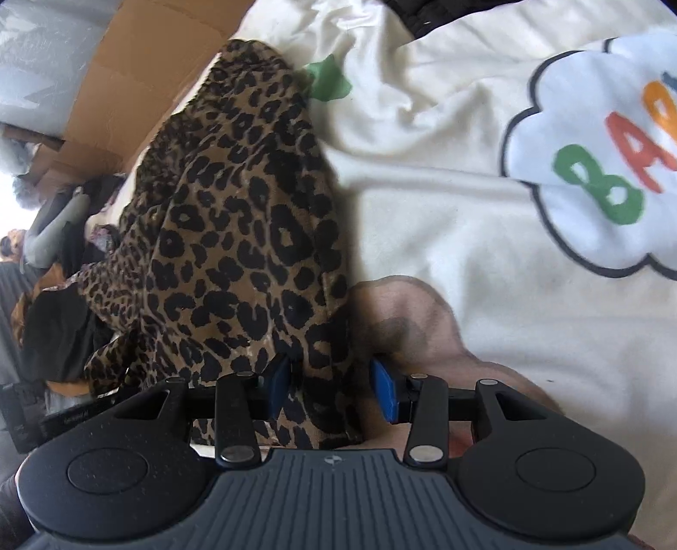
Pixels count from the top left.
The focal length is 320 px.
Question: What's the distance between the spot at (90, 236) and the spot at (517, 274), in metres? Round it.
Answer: about 0.80 m

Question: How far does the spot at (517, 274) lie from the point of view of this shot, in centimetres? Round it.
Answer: about 12 cm

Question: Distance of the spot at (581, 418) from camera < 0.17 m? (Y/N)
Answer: Y

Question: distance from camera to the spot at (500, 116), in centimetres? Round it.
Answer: about 13 cm

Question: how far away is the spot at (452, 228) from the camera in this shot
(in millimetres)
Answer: about 137 mm

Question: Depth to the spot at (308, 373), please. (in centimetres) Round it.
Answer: about 13 cm

